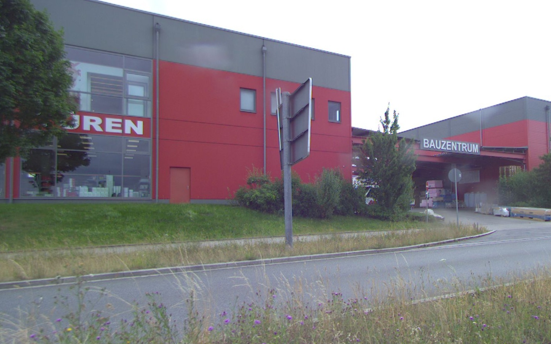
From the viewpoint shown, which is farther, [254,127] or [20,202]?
[254,127]

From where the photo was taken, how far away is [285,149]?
496 inches

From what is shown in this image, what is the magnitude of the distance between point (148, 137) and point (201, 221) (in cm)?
801

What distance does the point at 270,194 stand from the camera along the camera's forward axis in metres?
20.3

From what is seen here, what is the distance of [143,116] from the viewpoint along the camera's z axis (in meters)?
22.7

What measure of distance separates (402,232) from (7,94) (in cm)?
1386

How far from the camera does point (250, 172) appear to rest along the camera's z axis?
24.9 meters

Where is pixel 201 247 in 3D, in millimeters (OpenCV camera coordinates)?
(-2191, 2175, 11367)

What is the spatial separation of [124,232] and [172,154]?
28.7 ft

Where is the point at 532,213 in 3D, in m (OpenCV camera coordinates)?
(18.71, 2.91, 25.62)

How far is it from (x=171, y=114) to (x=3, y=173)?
863cm

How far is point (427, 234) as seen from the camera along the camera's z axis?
493 inches

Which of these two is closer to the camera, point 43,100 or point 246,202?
point 43,100

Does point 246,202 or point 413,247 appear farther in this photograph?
point 246,202

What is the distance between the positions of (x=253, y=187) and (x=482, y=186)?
1259 inches

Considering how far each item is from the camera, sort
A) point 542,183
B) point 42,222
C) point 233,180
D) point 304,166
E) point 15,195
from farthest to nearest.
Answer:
point 542,183 > point 304,166 > point 233,180 > point 15,195 > point 42,222

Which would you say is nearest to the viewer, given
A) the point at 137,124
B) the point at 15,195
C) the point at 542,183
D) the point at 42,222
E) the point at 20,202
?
the point at 42,222

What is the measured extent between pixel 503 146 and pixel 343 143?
2061 centimetres

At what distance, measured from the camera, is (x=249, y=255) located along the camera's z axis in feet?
29.9

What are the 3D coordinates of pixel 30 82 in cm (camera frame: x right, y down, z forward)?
(-837, -292, 1392)

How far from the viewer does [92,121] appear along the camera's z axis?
21689 mm

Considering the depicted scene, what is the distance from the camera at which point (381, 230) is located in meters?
12.0

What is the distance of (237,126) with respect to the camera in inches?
976
